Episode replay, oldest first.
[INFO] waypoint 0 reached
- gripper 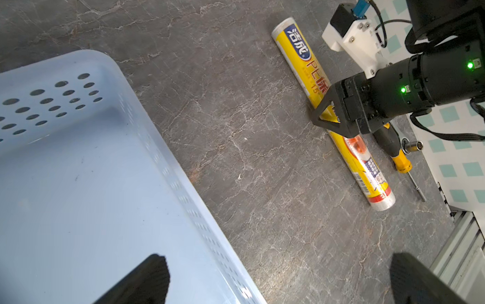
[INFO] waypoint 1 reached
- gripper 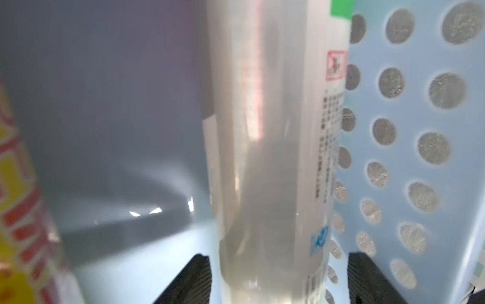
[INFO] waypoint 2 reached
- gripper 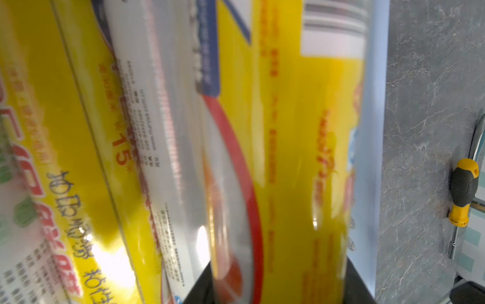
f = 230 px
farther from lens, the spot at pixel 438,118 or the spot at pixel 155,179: the spot at pixel 438,118
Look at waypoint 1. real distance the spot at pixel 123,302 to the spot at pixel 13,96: 86 mm
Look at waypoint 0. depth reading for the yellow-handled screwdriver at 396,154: 371 mm
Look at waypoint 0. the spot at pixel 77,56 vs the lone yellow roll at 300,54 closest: the spot at pixel 77,56
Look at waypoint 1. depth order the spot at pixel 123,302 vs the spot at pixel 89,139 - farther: the spot at pixel 123,302
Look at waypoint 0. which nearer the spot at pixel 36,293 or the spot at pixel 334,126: the spot at pixel 36,293
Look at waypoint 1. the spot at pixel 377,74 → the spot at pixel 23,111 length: 108 mm
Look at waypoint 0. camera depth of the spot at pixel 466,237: 432 mm
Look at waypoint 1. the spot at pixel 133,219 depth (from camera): 102 mm
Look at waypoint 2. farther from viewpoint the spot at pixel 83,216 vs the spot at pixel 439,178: the spot at pixel 439,178
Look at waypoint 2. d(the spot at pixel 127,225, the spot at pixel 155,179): 23 mm
